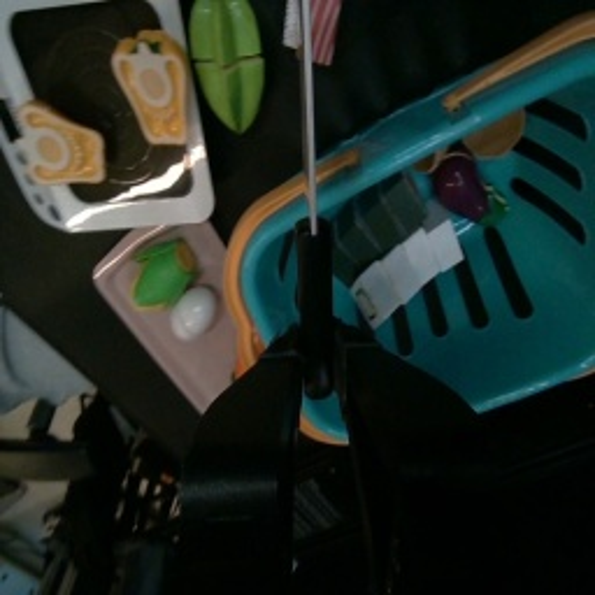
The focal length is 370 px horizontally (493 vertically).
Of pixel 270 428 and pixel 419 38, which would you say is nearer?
pixel 270 428

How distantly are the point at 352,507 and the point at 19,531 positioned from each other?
2845 millimetres

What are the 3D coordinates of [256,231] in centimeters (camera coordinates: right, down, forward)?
(-2.5, -3.1, 22.5)

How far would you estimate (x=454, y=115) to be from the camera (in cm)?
18.7

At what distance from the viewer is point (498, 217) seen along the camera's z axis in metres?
0.329

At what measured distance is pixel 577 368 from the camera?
0.865 feet

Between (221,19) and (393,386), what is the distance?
0.241 metres

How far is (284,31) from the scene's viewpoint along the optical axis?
271mm

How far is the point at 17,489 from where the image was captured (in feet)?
7.302

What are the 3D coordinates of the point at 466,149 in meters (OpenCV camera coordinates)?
(0.139, -0.092, 0.300)

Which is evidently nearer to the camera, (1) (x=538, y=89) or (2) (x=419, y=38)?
(1) (x=538, y=89)

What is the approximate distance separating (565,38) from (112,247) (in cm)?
39.8

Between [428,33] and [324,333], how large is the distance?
0.247 m

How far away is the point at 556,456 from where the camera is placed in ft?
1.716

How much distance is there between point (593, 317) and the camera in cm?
26.2

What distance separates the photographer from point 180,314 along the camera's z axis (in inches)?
15.42

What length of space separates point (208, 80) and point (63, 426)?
2.020 m

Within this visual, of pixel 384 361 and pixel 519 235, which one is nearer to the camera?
pixel 384 361

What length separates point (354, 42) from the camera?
29.0cm

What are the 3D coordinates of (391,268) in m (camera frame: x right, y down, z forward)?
(0.085, -0.021, 0.330)

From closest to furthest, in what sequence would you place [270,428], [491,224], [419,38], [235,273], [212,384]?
[270,428] → [235,273] → [419,38] → [491,224] → [212,384]

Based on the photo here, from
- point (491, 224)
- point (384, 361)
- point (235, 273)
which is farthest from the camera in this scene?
point (491, 224)

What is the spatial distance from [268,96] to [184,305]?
0.602 feet
